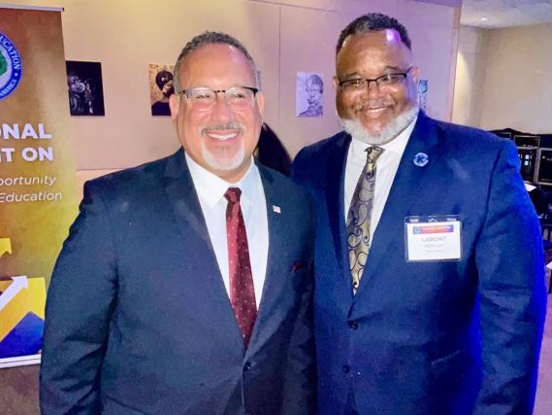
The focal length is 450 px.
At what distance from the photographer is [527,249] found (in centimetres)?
133

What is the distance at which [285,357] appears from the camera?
4.64 feet

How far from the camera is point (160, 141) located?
384 centimetres

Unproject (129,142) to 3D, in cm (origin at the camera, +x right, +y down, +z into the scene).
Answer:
(-122, -54, 372)

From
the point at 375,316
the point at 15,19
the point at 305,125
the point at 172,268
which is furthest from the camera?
the point at 305,125

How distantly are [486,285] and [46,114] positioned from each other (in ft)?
9.77

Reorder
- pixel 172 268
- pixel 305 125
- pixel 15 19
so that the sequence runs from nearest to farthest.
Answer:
pixel 172 268
pixel 15 19
pixel 305 125

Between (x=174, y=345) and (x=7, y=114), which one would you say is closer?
(x=174, y=345)

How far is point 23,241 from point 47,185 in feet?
1.42

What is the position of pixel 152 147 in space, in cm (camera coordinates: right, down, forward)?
(-105, -51, 382)

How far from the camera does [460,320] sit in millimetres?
1469

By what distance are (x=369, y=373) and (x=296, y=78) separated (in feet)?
11.2

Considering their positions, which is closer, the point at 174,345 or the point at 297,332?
the point at 174,345

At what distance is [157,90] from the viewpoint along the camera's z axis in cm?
373

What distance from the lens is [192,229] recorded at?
122 centimetres

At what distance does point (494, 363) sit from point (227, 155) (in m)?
1.03

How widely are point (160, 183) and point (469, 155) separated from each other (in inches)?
37.7

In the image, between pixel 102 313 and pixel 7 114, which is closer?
pixel 102 313

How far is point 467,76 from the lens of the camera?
10167 mm

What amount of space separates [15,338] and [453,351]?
316cm

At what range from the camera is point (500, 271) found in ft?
4.41

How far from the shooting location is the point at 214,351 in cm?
121

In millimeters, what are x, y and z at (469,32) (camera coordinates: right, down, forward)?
(4317, -3905, 9941)
